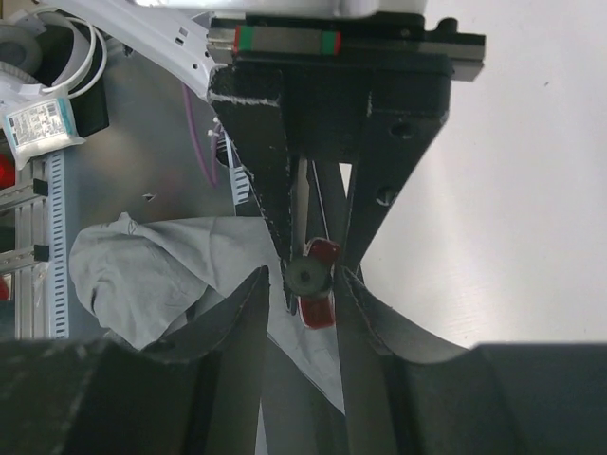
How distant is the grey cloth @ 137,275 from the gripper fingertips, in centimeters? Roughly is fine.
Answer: It measures 38 centimetres.
